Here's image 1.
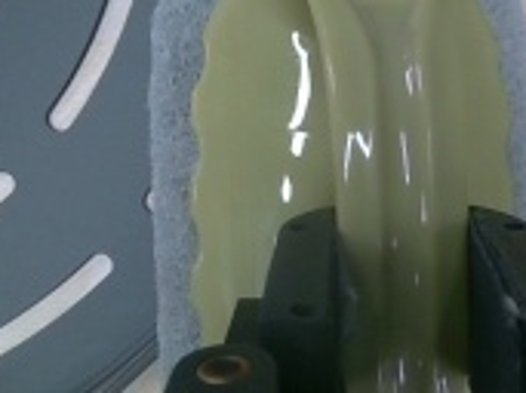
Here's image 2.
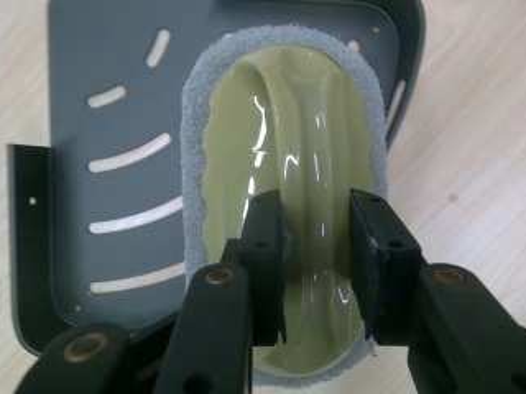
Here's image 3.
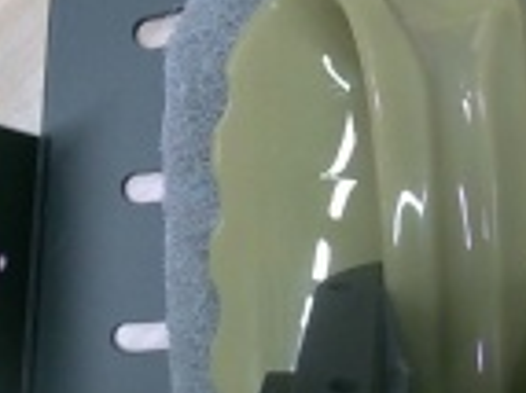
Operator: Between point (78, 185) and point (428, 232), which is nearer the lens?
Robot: point (428, 232)
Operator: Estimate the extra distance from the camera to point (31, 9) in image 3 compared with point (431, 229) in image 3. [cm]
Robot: 13.4
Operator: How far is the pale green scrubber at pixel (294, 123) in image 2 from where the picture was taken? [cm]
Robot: 9.5
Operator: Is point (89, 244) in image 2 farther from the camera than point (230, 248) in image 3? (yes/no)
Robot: Yes.
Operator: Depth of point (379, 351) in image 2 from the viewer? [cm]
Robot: 25.3
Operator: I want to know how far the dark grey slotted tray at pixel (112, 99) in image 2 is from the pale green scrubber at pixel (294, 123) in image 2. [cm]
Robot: 17.6
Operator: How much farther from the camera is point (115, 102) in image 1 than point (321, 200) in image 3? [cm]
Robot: 11.7
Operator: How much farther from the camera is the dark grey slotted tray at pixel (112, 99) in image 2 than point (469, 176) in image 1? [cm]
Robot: 12.3
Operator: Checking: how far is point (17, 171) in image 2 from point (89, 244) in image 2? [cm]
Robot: 6.3
